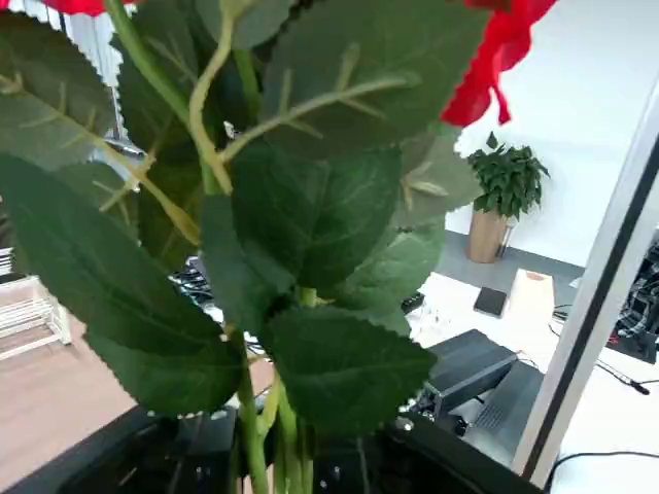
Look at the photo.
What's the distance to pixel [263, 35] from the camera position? 0.063 m
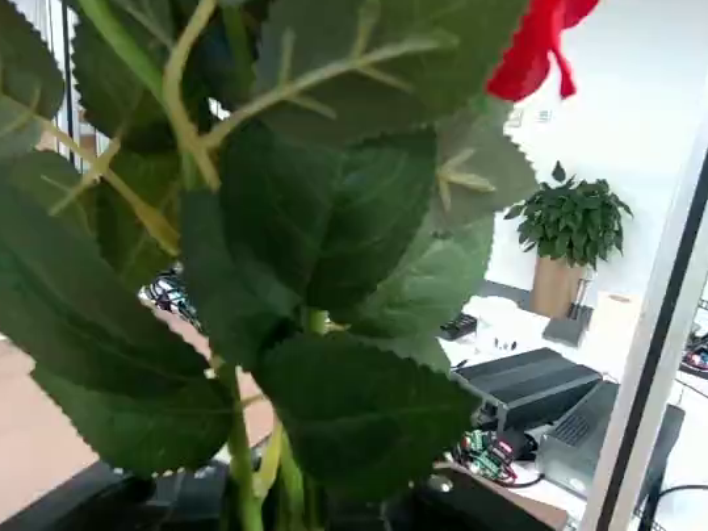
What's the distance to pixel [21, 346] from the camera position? 0.066 m
